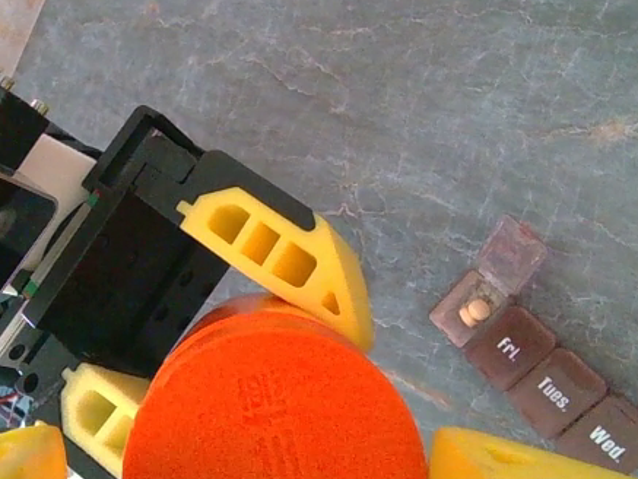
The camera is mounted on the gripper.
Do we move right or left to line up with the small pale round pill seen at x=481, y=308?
right

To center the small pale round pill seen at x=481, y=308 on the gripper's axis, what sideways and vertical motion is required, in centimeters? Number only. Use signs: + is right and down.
12.5, 9.4

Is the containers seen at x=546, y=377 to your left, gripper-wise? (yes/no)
no

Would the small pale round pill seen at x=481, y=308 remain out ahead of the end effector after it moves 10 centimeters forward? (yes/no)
yes

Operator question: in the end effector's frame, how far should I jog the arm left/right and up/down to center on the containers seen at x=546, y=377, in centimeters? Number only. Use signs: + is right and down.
14.4, 10.6

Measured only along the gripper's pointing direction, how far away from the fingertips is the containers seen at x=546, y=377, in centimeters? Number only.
14.7

